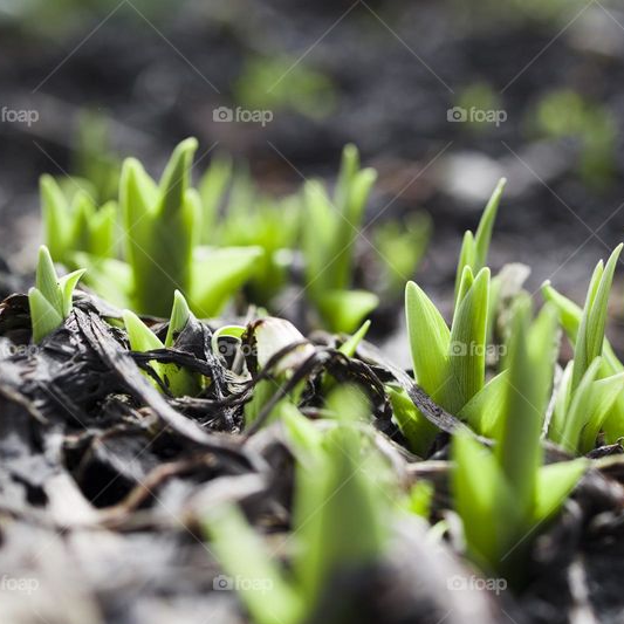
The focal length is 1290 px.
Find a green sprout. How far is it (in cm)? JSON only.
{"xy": [514, 458], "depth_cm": 29.9}
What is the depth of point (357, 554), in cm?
26.3
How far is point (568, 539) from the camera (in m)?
0.307
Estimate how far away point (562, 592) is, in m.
0.304
